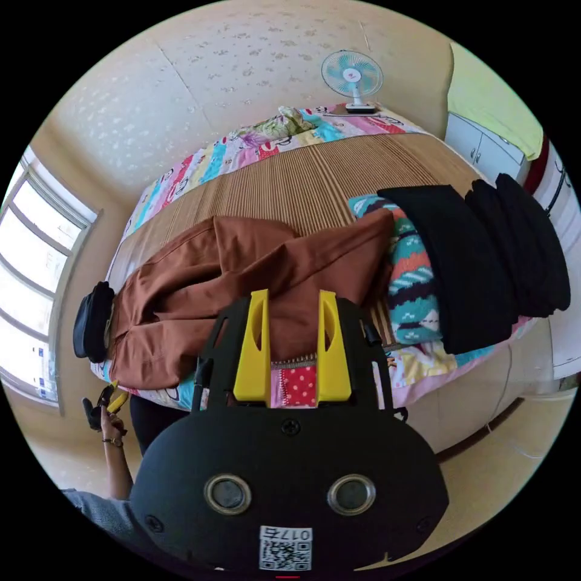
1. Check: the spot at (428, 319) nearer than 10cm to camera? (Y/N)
N
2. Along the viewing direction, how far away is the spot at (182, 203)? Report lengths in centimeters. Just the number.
79.2
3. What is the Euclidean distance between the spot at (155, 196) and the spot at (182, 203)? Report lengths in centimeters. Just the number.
70.1
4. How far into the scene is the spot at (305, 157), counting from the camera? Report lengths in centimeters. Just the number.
62.5
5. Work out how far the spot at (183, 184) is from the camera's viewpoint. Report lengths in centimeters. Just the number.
92.7
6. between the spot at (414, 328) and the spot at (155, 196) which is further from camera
spot at (155, 196)
